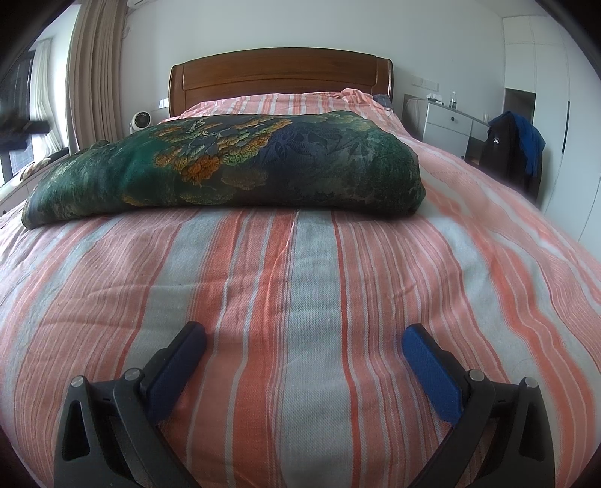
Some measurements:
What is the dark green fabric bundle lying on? The dark green fabric bundle is lying on the bed.
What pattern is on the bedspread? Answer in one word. Stripes
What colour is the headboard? The headboard is brown.
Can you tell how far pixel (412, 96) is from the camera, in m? approx. 1.44 m
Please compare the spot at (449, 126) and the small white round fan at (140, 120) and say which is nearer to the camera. the spot at (449, 126)
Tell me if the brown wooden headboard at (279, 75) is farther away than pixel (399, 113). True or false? false
